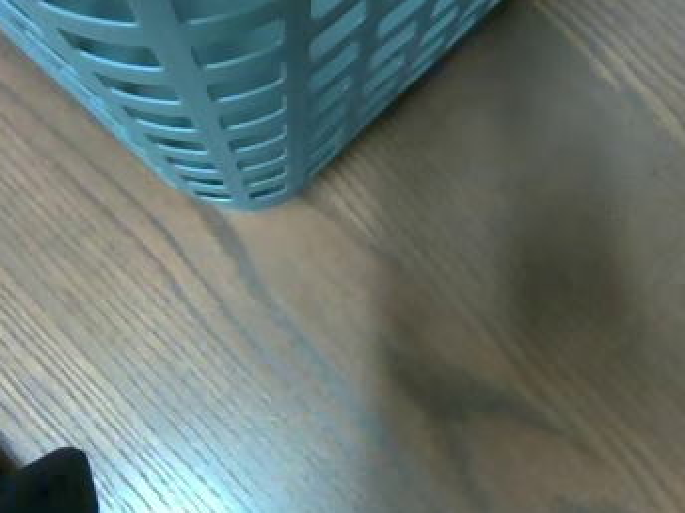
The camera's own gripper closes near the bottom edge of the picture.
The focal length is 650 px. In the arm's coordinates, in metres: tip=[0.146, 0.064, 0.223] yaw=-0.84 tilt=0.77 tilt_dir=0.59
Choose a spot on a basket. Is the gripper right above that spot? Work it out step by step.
Basket: pixel (231, 22)
Where the gripper would land: (336, 472)
Gap right in the picture ≈ -0.037 m
Gap up in the picture ≈ 0.106 m
Picture right, in the arm's axes = (cos(yaw), sin(yaw)) = (cos(-0.84), sin(-0.84)) = (0.667, -0.745)
Picture up, in the arm's axes = (-sin(yaw), cos(yaw)) = (0.745, 0.667)
Move = gap right × picture right + gap up × picture up = -0.037 × (0.667, -0.745) + 0.106 × (0.745, 0.667) = (0.054, 0.098) m
Target = tip + move = (0.146, 0.064) + (0.054, 0.098) = (0.200, 0.162) m
Length of the move = √(0.054² + 0.098²) = 0.112 m
Lined up (within 0.02 m)? 0.112 ≥ 0.02, so no
